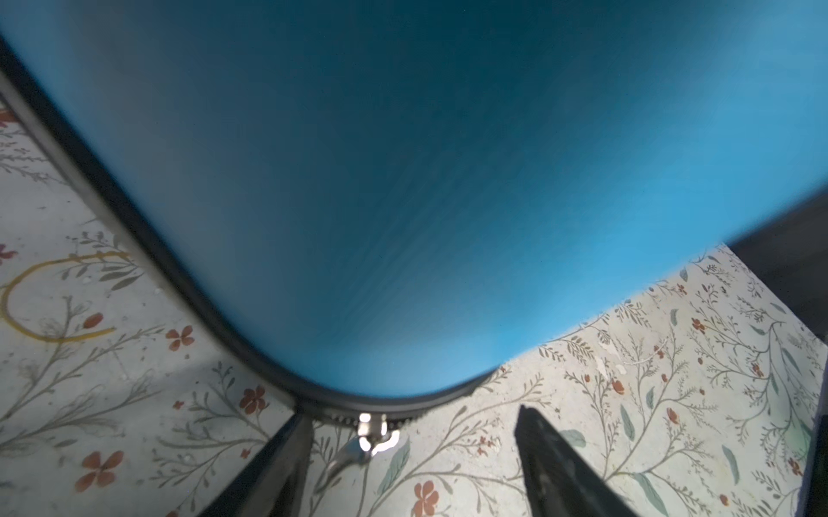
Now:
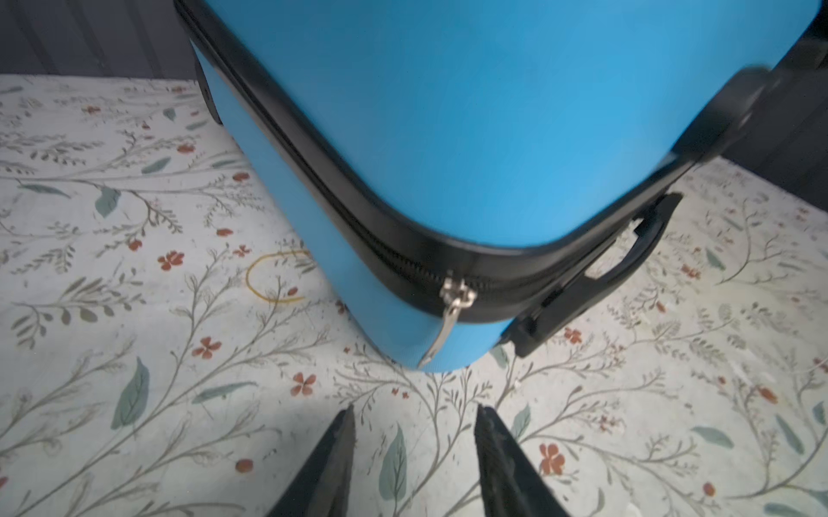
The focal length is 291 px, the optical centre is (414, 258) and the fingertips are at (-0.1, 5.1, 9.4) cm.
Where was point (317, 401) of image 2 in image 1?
[122, 491]
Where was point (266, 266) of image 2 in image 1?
[45, 280]
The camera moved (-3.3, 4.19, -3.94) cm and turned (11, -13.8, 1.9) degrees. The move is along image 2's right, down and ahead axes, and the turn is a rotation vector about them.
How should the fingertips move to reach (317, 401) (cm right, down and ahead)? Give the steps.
Same point in image 1: (122, 491)
Lens distortion: small
Corrected for the turn = (122, 491) rotated by (-11, 13.8, -1.9) degrees = (209, 547)
Disparity in y = 547 - 401 = 146 px
Pixels from centre = 547 - 258 = 289 px
Depth = (focal length * move down - pixels from centre * move ahead) / disparity = (291 * 4.19 - 289 * (-3.94)) / 146 = (1219.29 - (-1138.66)) / 146 = 2357.95 / 146 = 16.2 cm
Right of the camera ≈ -5.4 cm
Down from the camera ≈ 7.4 cm
From the fingertips = (right, down, depth) - fingertips = (-5.4, 7.4, 16.2) - (-0.1, 5.1, 9.4) = (-5.3, 2.3, 6.8) cm
Would the fingertips close on that exact spot? no
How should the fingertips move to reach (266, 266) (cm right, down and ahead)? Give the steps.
Same point in image 1: (45, 280)
Lens distortion: small
Corrected for the turn = (45, 280) rotated by (-11, 13.8, -1.9) degrees = (181, 336)
Disparity in x = 181 - 266 = -85 px
Pixels from centre = 181 - 414 = -233 px
Depth = (focal length * move right - pixels from centre * move ahead) / disparity = (291 * (-3.3) - (-233) * (-3.94)) / (-85) = (-960.3 - 918.02) / (-85) = -1878.32 / (-85) = 22.1 cm
Right of the camera = (x - centre x) * depth / focal length = (266 - 414) * 22.1 / 291 = -11.2 cm
Down from the camera = (y - centre y) * depth / focal length = (266 - 258) * 22.1 / 291 = 0.6 cm
From the fingertips = (right, down, depth) - fingertips = (-11.2, 0.6, 22.1) - (-0.1, 5.1, 9.4) = (-11.1, -4.5, 12.7) cm
Would the fingertips close on that exact spot? no
